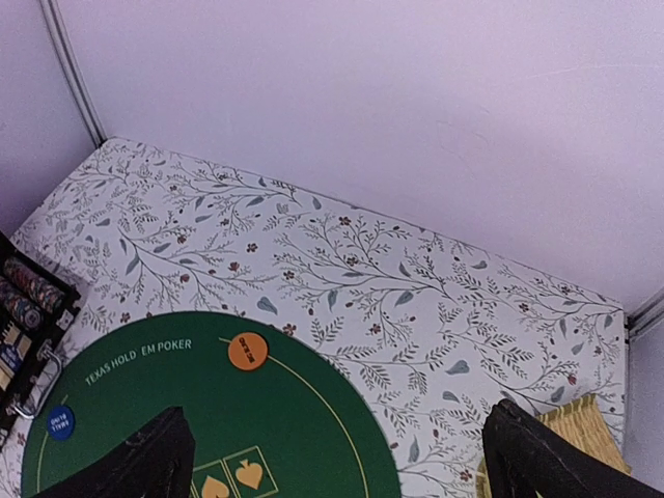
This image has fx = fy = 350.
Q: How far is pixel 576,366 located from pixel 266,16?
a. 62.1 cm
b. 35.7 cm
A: a
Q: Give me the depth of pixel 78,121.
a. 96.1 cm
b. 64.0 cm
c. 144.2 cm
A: b
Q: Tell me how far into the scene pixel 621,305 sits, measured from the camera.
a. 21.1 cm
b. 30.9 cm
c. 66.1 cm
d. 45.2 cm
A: d
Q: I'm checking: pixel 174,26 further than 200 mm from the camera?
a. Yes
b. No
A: a
